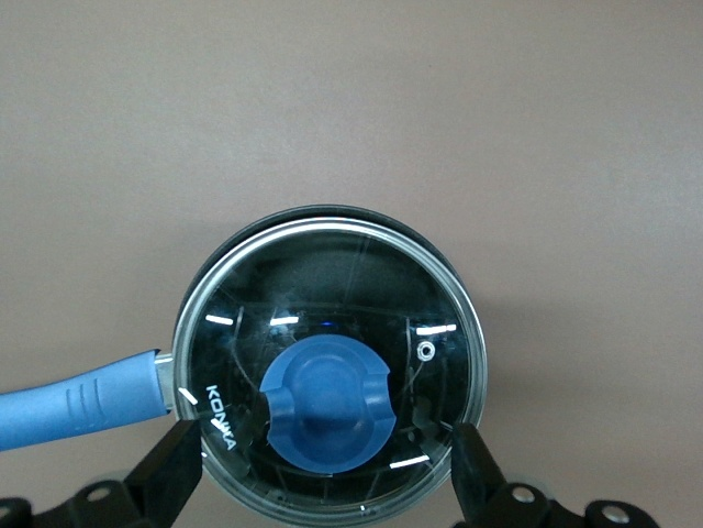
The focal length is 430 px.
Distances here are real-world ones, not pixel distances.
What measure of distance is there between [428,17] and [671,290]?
27.6cm

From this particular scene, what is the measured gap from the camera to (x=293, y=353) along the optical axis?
0.626ft

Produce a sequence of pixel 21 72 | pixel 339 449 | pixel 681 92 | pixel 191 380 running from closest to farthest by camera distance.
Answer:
pixel 339 449 < pixel 191 380 < pixel 21 72 < pixel 681 92

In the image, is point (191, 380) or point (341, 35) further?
point (341, 35)

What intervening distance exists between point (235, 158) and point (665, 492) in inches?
16.89

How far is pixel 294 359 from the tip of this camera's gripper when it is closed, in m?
0.039

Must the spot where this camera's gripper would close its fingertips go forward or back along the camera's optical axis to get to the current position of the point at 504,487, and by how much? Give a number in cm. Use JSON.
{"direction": "back", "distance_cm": 5.6}

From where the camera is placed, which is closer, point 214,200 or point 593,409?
point 214,200

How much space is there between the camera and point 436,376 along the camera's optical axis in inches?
9.32

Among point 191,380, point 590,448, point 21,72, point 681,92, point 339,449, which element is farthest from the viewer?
point 590,448

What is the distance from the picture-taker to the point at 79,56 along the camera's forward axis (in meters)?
0.287

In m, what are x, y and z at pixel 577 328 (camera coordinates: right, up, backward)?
(0.172, -0.046, -0.327)

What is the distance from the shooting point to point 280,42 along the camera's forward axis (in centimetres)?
29.3

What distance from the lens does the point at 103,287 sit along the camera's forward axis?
1.004 ft

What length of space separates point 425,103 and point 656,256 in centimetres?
21.2

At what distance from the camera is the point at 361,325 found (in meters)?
0.229

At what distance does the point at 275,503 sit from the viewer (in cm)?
23.4

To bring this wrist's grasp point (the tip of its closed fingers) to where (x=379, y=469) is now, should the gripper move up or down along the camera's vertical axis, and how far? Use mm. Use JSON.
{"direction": "down", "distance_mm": 49}

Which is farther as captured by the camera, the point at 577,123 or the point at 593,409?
the point at 593,409

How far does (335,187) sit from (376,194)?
30 millimetres

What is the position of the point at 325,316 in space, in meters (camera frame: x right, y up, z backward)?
(-0.016, -0.025, -0.227)

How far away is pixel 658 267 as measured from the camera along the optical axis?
325mm

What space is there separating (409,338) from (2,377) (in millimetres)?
300

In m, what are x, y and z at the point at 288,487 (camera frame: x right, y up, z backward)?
(-0.037, -0.121, -0.233)

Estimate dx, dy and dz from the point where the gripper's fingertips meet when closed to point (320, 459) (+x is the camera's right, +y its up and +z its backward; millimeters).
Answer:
(-5, -22, -24)

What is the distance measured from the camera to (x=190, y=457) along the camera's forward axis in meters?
0.141

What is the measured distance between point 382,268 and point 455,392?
8.1cm
